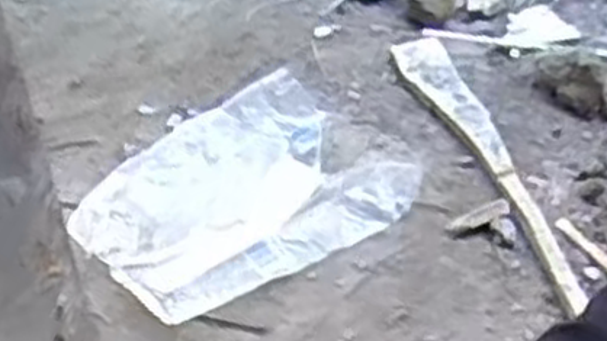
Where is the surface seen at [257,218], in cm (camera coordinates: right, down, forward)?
(-3.5, 3.7, 82.9)

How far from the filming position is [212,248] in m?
0.803

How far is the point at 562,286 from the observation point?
0.761 m

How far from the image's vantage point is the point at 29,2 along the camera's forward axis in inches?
41.96

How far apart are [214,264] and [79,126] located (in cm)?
20.6

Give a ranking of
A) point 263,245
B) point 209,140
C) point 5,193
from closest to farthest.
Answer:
1. point 5,193
2. point 263,245
3. point 209,140

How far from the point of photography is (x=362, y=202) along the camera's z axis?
0.829 meters

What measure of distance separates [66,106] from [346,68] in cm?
25.5

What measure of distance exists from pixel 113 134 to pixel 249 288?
0.736 feet

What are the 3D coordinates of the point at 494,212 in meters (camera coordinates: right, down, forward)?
(0.148, 0.033, 0.819)

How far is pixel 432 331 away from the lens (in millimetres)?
739

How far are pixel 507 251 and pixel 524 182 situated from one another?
0.293 feet

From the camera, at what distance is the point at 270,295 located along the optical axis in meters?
0.759

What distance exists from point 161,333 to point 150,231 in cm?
9.9

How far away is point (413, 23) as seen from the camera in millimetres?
1054

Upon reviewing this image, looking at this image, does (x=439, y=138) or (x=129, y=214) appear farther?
(x=439, y=138)

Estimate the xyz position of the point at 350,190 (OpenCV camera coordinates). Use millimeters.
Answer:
(37, 16, 831)

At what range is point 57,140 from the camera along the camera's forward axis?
2.905 ft

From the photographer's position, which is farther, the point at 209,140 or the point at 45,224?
the point at 209,140

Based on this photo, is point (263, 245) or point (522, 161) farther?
point (522, 161)

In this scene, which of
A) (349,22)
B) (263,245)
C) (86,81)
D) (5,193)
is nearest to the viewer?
(5,193)

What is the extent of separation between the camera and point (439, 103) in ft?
3.074

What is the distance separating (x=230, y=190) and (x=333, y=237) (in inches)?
3.78
